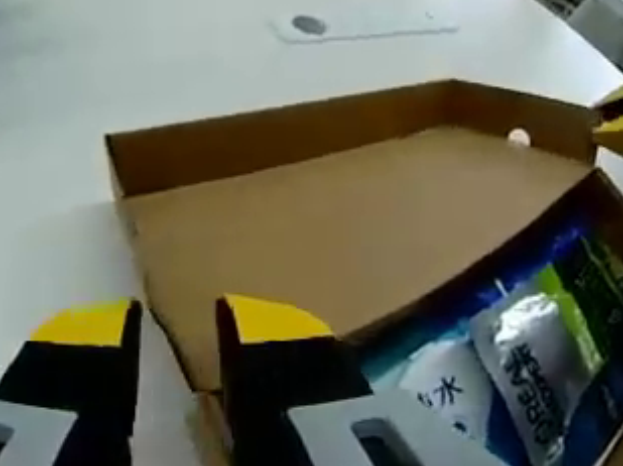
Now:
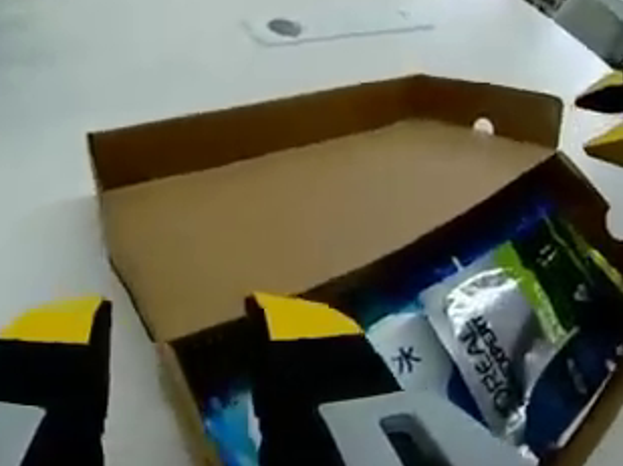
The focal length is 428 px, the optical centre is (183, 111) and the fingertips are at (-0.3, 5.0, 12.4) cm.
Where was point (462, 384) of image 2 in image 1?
[507, 415]
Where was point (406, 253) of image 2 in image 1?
[460, 279]
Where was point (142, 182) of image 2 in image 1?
[167, 189]
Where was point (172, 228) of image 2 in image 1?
[196, 236]
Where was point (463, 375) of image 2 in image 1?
[508, 406]
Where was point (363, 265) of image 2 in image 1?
[422, 298]
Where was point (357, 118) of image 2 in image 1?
[393, 125]
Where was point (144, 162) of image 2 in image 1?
[168, 167]
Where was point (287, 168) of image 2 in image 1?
[317, 175]
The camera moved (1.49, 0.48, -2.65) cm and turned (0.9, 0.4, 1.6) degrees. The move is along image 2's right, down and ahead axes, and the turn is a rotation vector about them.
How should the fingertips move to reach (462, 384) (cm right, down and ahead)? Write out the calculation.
Match in image 1: (507, 415)
Lens distortion: too large to triangulate
Estimated depth ≈ 14.7 cm
Right of the camera ≈ 14.1 cm
Down from the camera ≈ 13.7 cm
From the fingertips = (right, down, depth) - fingertips = (14.1, 13.7, 14.7) - (-0.3, 5.0, 12.4) = (14.4, 8.7, 2.3) cm
Between the fingers? no
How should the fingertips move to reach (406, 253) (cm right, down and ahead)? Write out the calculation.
Match in image 1: (460, 279)
Lens distortion: too large to triangulate
Estimated depth ≈ 17.4 cm
Right of the camera ≈ 10.5 cm
Down from the camera ≈ 6.7 cm
From the fingertips = (right, down, depth) - fingertips = (10.5, 6.7, 17.4) - (-0.3, 5.0, 12.4) = (10.8, 1.7, 5.0) cm
Between the fingers? no
